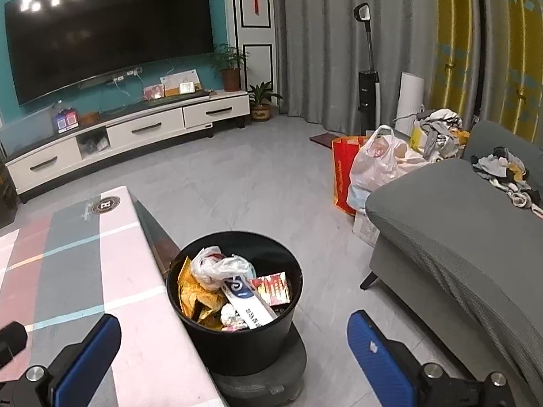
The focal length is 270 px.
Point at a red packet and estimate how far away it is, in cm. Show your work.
Location: (275, 288)
Endpoints: (267, 275), (275, 306)
Apparent size = sqrt((275 - 267)^2 + (306 - 275)^2) = 32 px
Actual size: about 5.6 cm
Distance from the camera = focal length * actual size / apparent size = 270 * 5.6 / 32 = 47.2 cm
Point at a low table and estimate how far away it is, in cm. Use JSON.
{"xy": [133, 348], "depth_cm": 34.2}
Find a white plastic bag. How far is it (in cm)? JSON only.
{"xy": [218, 266], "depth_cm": 42.0}
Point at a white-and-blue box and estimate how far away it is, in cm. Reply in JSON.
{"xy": [248, 304], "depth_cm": 44.3}
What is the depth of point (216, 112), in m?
2.046
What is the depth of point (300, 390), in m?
0.648
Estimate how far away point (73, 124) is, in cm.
158.7
